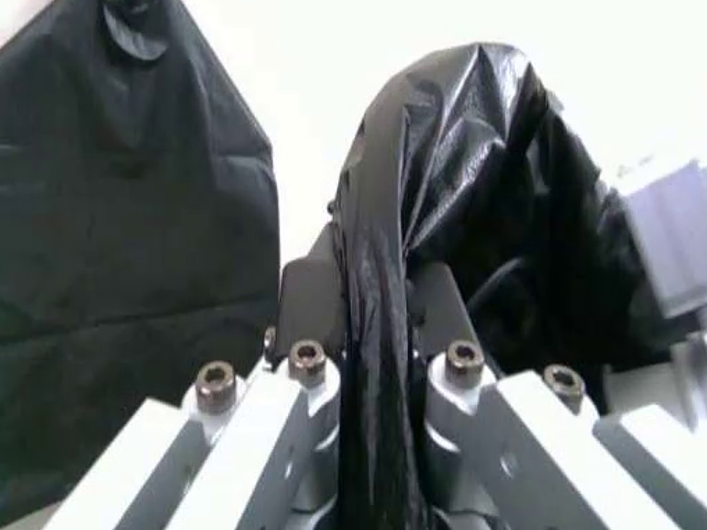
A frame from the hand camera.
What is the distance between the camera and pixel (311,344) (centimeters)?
9.8 cm
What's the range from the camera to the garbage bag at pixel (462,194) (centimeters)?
14.3 cm
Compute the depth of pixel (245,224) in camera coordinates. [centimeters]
48.1 cm
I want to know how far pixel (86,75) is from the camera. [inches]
14.3 in
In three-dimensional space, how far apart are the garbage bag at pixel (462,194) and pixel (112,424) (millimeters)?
394 mm
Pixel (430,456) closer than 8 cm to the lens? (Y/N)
N
